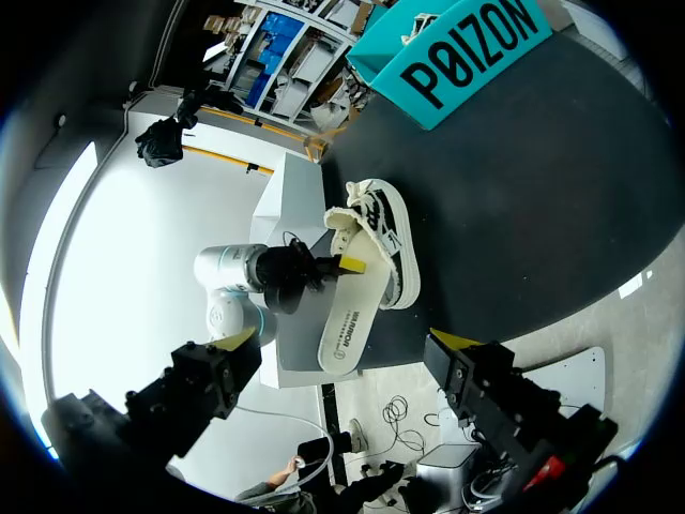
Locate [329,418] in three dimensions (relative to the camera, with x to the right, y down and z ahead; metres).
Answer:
(-0.129, 1.366, 1.527)

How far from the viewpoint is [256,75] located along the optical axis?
6.688 feet

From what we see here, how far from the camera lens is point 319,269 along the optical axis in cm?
36.8

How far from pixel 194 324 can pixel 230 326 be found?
1256 mm

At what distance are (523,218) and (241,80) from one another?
3157 mm

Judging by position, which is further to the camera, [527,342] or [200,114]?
[200,114]

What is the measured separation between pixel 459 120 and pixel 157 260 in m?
1.84

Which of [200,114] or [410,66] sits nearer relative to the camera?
[410,66]

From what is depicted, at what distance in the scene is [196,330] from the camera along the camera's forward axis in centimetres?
124.9

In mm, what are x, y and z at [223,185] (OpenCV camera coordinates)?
(-1076, -615, 1730)

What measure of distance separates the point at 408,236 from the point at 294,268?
0.642ft

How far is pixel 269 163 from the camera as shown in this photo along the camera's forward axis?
2102 millimetres

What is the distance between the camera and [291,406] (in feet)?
4.76

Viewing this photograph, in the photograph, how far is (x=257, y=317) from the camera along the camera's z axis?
0.42m

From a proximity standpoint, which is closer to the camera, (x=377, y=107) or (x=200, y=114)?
(x=377, y=107)

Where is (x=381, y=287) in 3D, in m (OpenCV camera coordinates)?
(0.052, 0.046, 0.315)

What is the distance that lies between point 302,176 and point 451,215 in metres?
0.50

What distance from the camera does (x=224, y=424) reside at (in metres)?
1.08

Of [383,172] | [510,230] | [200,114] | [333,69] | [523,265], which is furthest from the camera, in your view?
[333,69]

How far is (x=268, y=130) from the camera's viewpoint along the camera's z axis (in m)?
2.08

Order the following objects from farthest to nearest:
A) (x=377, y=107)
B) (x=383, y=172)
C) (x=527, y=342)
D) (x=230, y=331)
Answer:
(x=527, y=342) → (x=377, y=107) → (x=383, y=172) → (x=230, y=331)

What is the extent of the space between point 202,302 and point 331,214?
57.66 inches

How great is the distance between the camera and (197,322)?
4.178ft
